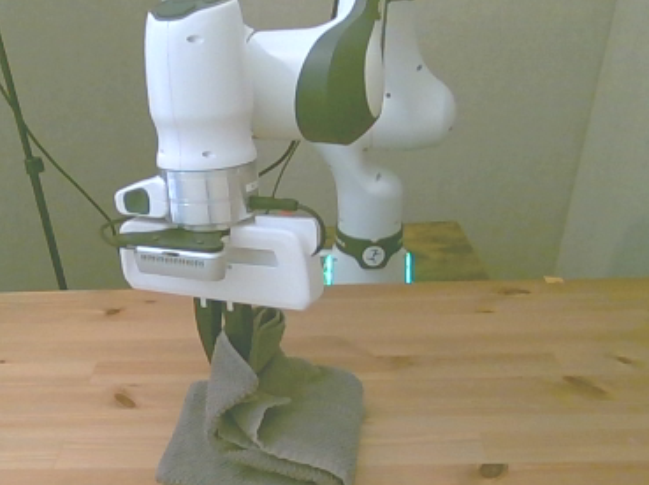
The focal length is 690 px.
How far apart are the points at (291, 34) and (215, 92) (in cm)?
10.6
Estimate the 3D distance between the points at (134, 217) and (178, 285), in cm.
7.5
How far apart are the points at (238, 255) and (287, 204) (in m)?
0.066
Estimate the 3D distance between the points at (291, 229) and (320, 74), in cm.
12.8
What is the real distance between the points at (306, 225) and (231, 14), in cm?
17.5
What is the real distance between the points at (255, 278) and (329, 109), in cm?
15.6
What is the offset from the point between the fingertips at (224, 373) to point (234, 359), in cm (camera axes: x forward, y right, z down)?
-1.0, 1.1, -1.5
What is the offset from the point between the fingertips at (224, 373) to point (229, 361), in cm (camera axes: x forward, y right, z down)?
-2.1, 0.6, -1.3
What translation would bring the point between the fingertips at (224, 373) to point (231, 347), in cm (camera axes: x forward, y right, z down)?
-2.8, 0.9, -2.7
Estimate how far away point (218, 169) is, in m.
0.571
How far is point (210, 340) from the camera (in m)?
0.677
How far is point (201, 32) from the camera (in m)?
0.526
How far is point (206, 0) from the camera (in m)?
0.531
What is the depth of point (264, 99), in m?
0.600
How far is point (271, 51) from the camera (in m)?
0.592
